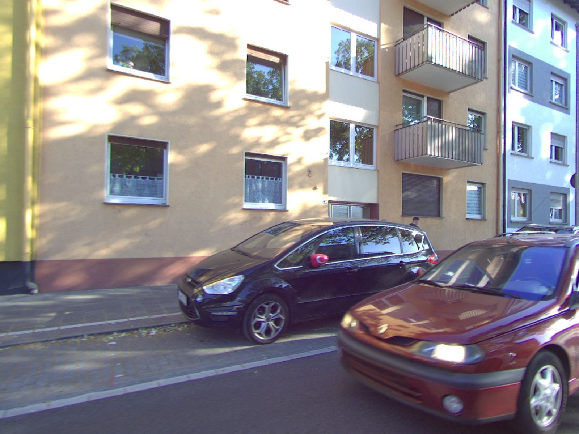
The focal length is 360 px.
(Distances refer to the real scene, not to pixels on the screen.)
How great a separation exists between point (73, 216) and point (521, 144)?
18198 millimetres

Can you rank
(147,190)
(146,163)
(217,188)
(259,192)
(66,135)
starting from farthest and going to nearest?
(146,163) > (259,192) > (217,188) > (147,190) > (66,135)

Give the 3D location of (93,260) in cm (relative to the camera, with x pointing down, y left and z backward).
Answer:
(90, 416, -764)

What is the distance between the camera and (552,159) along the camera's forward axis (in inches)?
688

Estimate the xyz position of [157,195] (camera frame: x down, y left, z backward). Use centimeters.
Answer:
(-50, 311, -845)

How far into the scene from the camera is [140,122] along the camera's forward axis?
8.17 meters

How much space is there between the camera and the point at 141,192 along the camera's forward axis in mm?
8346

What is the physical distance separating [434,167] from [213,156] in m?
8.33

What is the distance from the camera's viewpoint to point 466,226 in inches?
551

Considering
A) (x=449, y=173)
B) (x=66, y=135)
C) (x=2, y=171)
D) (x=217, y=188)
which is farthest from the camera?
(x=449, y=173)

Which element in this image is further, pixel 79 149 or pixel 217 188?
pixel 217 188

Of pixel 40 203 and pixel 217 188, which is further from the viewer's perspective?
pixel 217 188

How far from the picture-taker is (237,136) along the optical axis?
30.4 feet

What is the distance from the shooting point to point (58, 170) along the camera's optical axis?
24.2 ft

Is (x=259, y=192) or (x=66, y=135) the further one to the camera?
(x=259, y=192)

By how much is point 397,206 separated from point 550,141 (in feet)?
37.2

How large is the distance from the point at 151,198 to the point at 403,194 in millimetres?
8272

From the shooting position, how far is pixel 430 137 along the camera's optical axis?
1095 centimetres

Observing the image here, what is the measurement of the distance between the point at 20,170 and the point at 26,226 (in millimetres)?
1045

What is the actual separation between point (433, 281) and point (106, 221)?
6.78m

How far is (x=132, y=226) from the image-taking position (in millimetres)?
8019

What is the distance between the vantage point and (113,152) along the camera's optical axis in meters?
11.8

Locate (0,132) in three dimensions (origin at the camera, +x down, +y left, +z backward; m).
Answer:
(-1.52, 5.44, -6.80)
